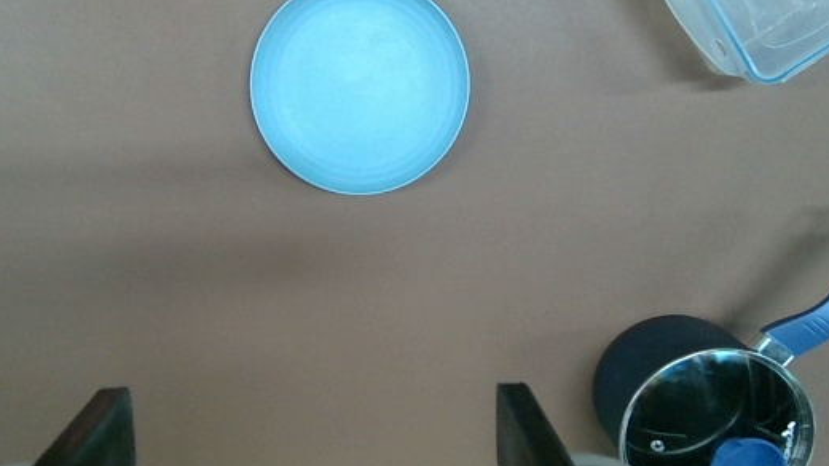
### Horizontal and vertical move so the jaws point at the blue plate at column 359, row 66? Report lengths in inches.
right by 0.6, then up by 4.2

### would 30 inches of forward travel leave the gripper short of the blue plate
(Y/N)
N

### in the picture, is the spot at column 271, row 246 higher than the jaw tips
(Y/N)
Y

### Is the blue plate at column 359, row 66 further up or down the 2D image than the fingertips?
up

